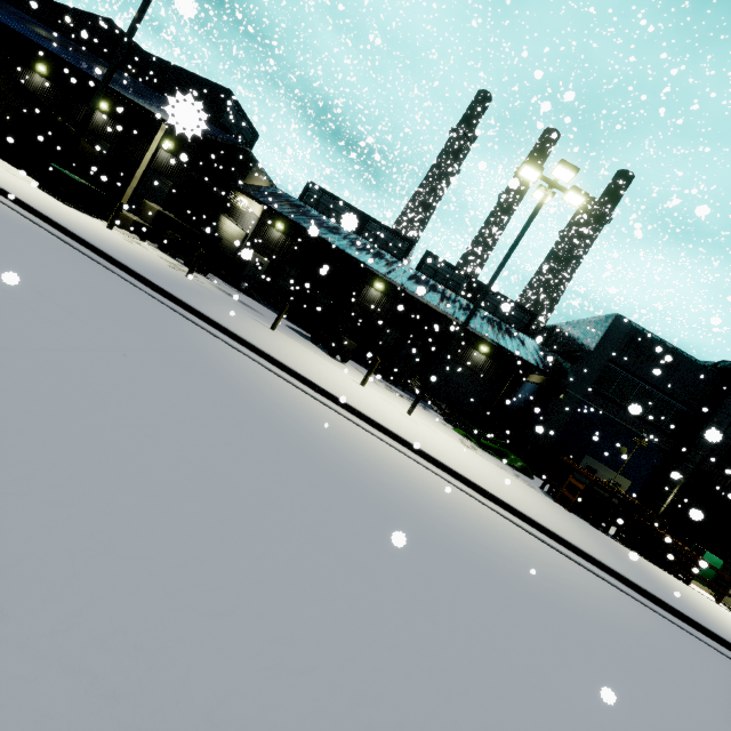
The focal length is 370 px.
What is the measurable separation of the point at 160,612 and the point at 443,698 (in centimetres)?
212

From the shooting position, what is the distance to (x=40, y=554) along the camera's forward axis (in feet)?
6.66

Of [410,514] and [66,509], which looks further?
[410,514]

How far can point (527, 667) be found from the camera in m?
3.61

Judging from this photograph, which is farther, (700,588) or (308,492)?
(700,588)

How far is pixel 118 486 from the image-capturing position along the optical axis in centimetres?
281

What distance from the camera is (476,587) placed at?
4.59 m

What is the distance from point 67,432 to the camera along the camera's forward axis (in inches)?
120

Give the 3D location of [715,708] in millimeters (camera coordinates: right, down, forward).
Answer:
(5085, 4985, 5309)

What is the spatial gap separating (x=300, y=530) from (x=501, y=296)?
101 feet

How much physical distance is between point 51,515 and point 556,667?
16.1ft

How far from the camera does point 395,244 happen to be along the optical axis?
31688mm

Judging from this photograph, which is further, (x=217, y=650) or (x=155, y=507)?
(x=155, y=507)

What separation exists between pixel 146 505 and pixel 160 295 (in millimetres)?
8203

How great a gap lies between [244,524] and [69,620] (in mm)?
1483

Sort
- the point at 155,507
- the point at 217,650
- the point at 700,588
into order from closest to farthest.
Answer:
the point at 217,650
the point at 155,507
the point at 700,588

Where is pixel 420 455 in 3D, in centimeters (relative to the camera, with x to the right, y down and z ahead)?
(138, 224, 913)

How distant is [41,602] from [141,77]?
105ft

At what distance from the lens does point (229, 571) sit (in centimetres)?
266

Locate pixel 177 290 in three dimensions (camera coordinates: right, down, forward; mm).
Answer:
(-5333, -2124, 10375)

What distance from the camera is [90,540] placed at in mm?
2270

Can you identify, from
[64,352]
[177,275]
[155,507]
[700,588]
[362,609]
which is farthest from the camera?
[700,588]

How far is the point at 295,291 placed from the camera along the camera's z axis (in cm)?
2934
